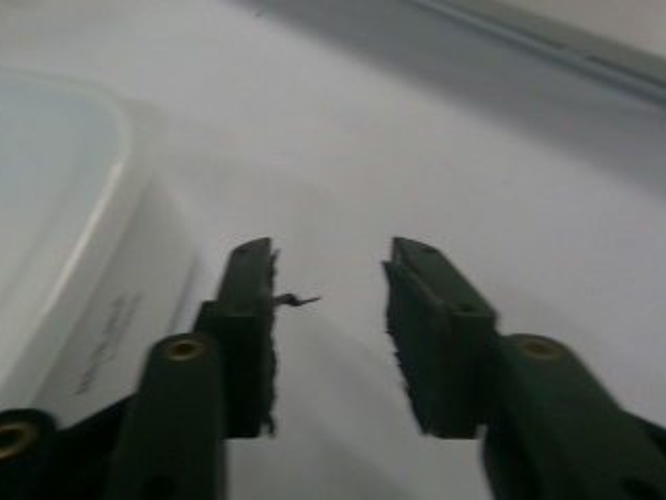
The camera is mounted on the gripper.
What's the spatial distance between pixel (294, 209) and pixel (519, 353)? Give it in inches. Roughly is fine.
Answer: 4in
How far is pixel (294, 209) from me, looking through this camera? Give it in inches. Roughly is fine.
Answer: 7in
What is the distance between the camera and pixel (440, 228)? Give it in inches. Roughly is fine.
Answer: 6in
Which sits closer to the camera, pixel (579, 126) or pixel (481, 282), in this frame?
Answer: Pixel (481, 282)
closest to cam between pixel (519, 353) and pixel (356, 407)?
Answer: Pixel (519, 353)
If you measured straight from pixel (440, 228) to pixel (481, 282) with a ruler, what would you get? Give it in inches. Roughly is fine.
Answer: 1in
Guess how far pixel (346, 226) is from the lens. Give it in inches. Roughly is fine.
Answer: 7in
